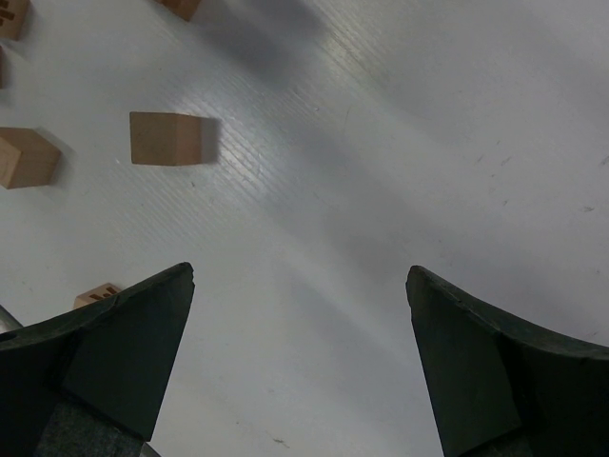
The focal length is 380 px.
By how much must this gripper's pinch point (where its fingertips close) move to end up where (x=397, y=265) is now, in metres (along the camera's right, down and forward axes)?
(0.058, 0.005, 0.080)

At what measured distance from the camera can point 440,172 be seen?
214 millimetres

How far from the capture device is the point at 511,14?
191 millimetres

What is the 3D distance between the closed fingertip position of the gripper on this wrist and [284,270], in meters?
0.098

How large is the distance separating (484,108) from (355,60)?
76 millimetres

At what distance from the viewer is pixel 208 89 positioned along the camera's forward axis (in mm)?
232

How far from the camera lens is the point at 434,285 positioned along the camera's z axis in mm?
118

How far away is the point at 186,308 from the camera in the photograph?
0.142 meters

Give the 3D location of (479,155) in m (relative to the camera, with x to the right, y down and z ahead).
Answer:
(0.093, -0.040, 0.208)

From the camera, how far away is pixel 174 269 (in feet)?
0.442

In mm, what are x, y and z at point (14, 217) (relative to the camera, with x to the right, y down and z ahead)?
(-227, -7, 282)

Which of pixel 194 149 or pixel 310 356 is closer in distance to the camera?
pixel 194 149

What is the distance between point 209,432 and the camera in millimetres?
285

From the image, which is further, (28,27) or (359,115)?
(28,27)

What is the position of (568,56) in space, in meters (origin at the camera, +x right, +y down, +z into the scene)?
(0.132, -0.087, 0.190)

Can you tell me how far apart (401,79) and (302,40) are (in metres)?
0.061

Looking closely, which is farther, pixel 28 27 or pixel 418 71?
pixel 28 27

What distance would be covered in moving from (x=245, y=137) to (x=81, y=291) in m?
0.178

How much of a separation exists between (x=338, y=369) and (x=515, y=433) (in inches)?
7.52

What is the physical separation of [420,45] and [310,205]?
0.109 metres

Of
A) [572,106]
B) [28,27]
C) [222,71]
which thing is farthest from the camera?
[28,27]

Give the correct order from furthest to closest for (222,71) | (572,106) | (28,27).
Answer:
(28,27)
(222,71)
(572,106)

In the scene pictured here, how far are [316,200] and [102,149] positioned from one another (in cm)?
15.3

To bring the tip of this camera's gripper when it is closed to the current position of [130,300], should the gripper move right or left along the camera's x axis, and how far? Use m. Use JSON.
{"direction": "left", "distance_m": 0.045}

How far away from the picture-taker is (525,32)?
192 mm

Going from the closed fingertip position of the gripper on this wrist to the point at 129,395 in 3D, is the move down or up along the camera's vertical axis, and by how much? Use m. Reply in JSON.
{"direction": "down", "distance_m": 0.027}

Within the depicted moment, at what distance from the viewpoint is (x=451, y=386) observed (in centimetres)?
10.2
